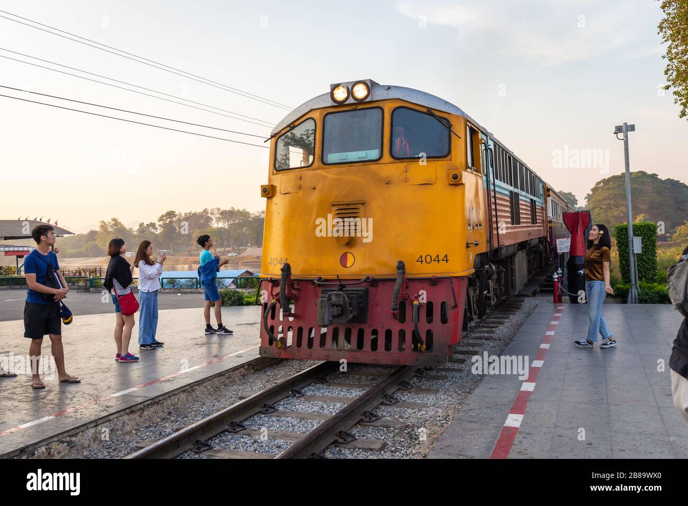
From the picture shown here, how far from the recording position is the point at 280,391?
655cm

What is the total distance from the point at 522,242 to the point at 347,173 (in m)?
8.73

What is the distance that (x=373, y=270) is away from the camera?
6.81 metres

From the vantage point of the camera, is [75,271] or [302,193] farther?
[75,271]

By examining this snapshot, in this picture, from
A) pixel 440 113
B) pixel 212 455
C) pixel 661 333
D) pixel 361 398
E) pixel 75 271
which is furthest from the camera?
pixel 75 271

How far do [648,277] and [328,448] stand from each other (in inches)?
546

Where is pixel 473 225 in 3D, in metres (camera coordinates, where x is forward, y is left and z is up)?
(7.33, -1.77, 0.37)

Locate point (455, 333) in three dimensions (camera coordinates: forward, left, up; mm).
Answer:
(6586, -1369, -987)

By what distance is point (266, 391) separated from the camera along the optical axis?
20.6 ft

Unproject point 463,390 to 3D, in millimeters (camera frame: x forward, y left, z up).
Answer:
(6699, -1491, -1708)

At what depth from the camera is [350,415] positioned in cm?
553

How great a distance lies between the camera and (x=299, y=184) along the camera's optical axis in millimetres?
7355

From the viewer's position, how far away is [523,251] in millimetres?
14727

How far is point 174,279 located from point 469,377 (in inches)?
852

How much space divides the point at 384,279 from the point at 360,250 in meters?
0.50

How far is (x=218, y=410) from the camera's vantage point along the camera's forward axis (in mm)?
6277

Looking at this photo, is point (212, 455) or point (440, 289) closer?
point (212, 455)

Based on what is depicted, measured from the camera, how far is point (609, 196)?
74.3m

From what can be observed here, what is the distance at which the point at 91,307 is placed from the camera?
741 inches

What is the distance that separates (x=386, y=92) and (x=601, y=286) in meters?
4.27

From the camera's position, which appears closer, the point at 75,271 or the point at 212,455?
the point at 212,455

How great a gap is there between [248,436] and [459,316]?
2905 millimetres

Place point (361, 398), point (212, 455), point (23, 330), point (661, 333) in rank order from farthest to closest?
point (23, 330), point (661, 333), point (361, 398), point (212, 455)
